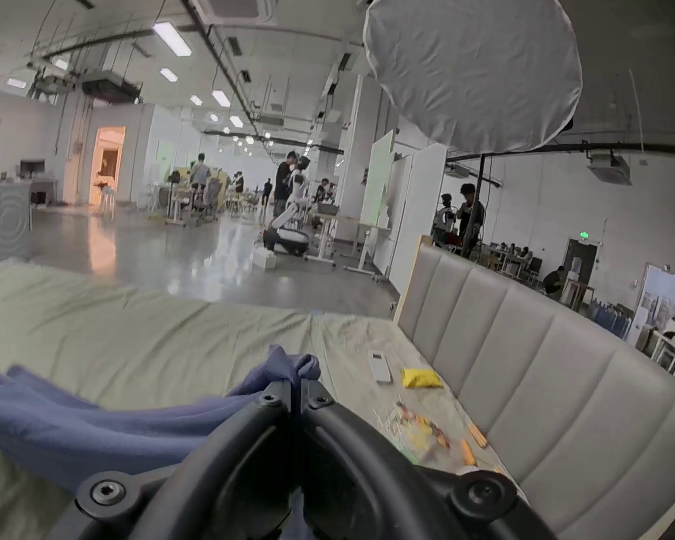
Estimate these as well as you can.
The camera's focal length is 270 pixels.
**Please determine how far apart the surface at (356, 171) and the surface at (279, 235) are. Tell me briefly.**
Somewhere around 2.66 m.

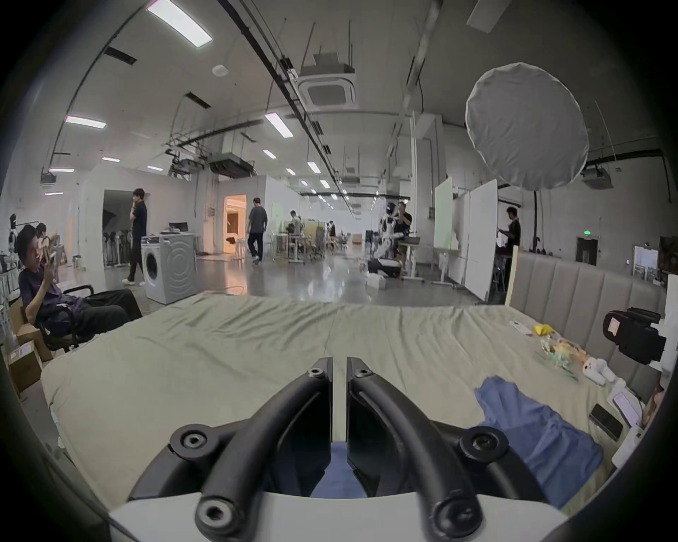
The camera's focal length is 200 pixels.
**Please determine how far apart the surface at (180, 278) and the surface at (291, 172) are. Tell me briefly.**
Somewhere around 6.72 m.

